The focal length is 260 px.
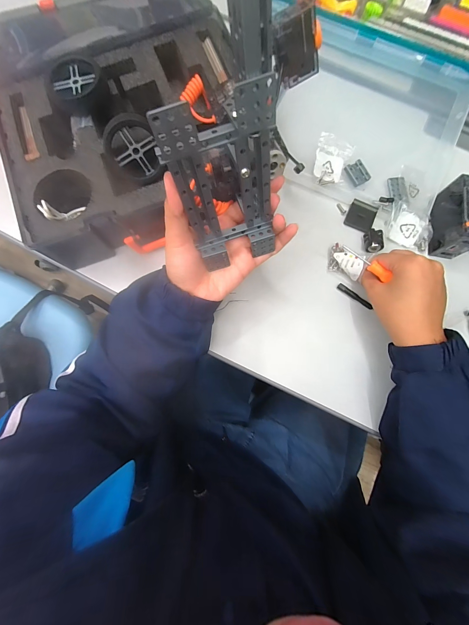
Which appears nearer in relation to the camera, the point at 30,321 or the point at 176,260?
the point at 176,260

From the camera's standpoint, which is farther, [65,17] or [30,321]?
[30,321]

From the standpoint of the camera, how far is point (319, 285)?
34.4 cm

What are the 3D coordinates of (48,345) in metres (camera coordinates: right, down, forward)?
(-0.415, 0.073, 0.573)

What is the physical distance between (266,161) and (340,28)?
0.407 metres

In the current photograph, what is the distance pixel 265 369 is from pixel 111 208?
25.7cm

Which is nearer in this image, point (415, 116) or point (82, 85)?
point (82, 85)

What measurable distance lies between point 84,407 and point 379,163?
1.621ft

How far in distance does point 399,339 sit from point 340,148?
28.0cm

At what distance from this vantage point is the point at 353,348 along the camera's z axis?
327 mm

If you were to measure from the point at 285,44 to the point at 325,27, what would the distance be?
8.76 inches

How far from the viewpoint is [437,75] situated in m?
0.393

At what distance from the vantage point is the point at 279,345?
332mm

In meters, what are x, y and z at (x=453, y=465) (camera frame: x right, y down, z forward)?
(0.210, 0.148, 0.246)

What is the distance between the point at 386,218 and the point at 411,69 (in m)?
0.261

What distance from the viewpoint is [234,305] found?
1.079 ft

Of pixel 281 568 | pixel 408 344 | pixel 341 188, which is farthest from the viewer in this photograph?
pixel 341 188

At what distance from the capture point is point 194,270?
0.249m

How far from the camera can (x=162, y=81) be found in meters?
0.310

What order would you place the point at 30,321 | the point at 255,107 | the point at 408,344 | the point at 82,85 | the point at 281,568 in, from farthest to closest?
1. the point at 30,321
2. the point at 82,85
3. the point at 408,344
4. the point at 281,568
5. the point at 255,107

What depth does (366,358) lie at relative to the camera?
12.63 inches

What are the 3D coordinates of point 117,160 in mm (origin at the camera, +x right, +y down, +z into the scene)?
(-132, -172, 289)

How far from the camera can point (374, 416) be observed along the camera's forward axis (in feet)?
1.005
